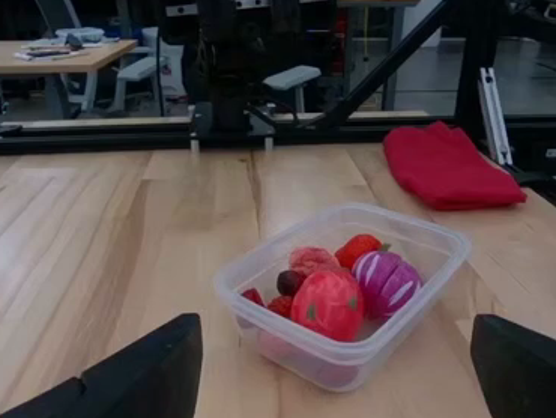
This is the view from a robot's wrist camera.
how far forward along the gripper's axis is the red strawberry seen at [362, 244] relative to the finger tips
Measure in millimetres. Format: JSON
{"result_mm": 272}
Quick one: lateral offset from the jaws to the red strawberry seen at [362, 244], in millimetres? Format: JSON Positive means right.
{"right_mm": 43}
